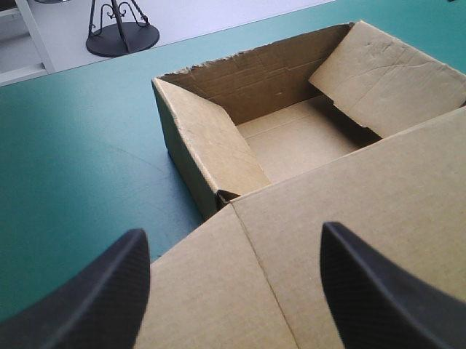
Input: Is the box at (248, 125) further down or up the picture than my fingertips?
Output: The box at (248, 125) is further up in the picture.
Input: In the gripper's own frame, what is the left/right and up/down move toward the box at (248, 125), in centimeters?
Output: Shift 2.7 cm to the right and 6.1 cm down.
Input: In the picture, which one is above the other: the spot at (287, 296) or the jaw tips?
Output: In the picture, the jaw tips are above the spot at (287, 296).
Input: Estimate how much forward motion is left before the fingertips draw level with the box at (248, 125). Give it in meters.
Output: 0.371 m along the approach axis.
